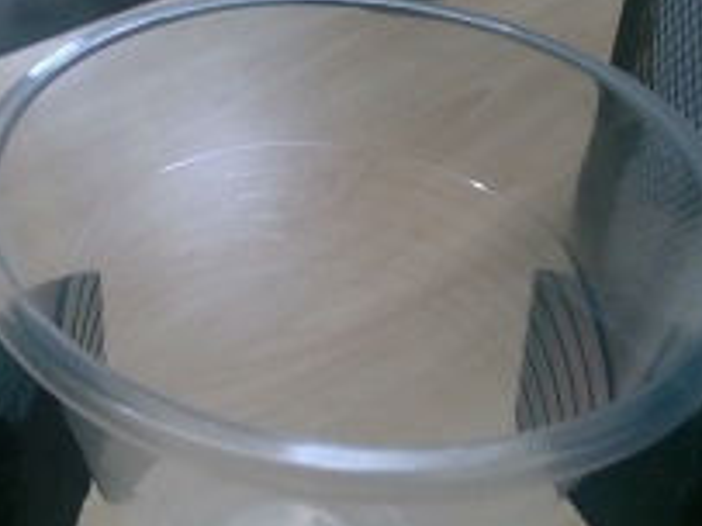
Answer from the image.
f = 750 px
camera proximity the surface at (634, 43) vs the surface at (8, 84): surface at (634, 43)
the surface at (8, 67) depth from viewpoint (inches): 14.1
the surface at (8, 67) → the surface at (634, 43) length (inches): 11.2
